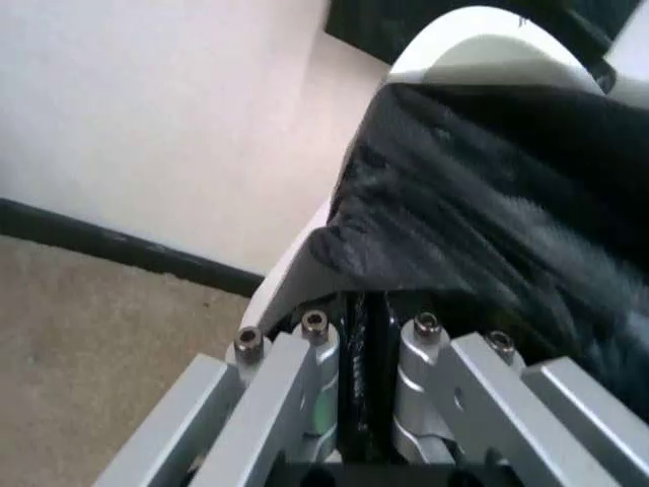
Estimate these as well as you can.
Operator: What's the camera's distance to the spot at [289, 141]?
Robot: It's roughly 45.0 centimeters from the lens.
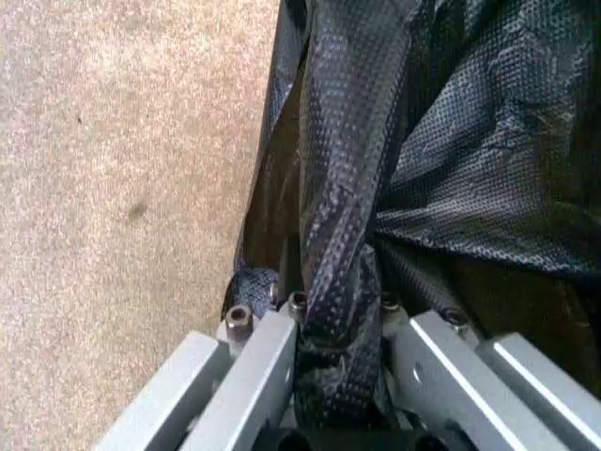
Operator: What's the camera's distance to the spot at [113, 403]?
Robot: It's roughly 28.4 centimeters from the lens.
